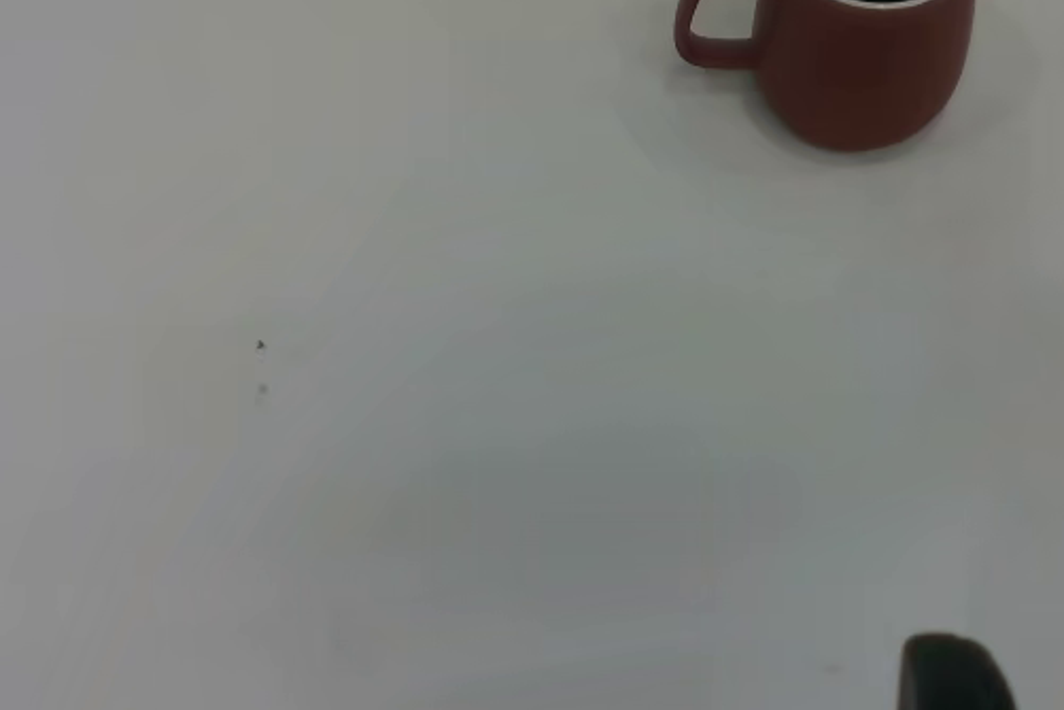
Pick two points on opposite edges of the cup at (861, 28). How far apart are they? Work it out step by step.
Physical size ≈ 12.4 cm
Edge pixels: (674, 28), (971, 28)
Size in the image = 971 - 674 = 297 px
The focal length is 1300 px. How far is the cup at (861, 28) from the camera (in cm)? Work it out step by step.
Distance = focal length × physical size / size in the image = 1300 × 12.4 / 297 = 54.3 cm
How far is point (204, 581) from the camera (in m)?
0.484
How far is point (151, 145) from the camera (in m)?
0.571
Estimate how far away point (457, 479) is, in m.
0.502
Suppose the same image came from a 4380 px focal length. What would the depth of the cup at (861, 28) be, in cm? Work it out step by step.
Distance = focal length × physical size / size in the image = 4380 × 12.4 / 297 = 182.9 cm
